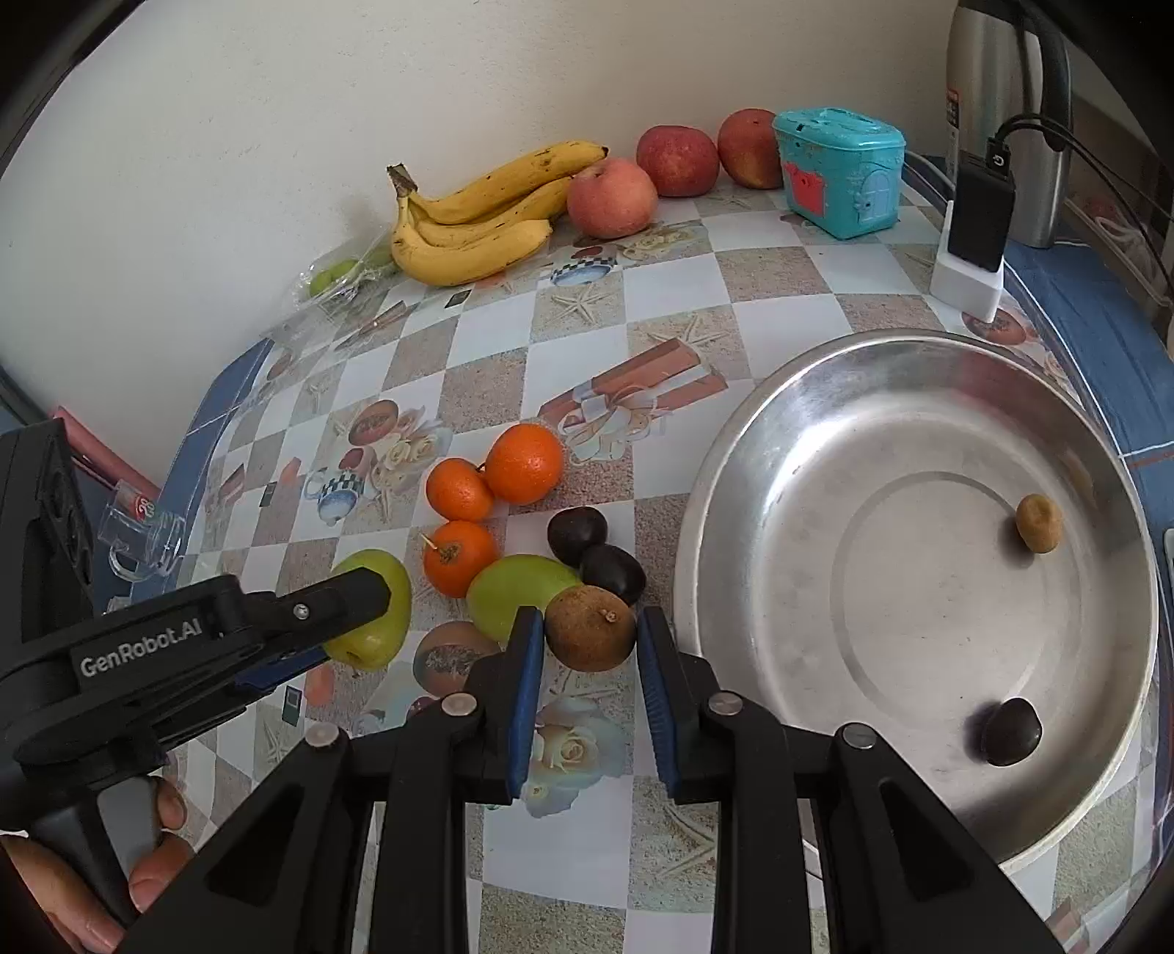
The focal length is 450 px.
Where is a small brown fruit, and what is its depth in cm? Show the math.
Location: (588, 621)
Endpoints: (590, 585), (590, 671)
Apparent size = 671 − 585 = 86 px
True size ≈ 2.4 cm
Depth = focal length × true size / apparent size = 450 × 2.4 / 86 = 12.6 cm
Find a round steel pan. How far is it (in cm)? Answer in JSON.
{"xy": [858, 574], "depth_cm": 15.6}
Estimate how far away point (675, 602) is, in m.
0.147
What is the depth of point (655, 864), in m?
0.131
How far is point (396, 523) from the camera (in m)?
0.253
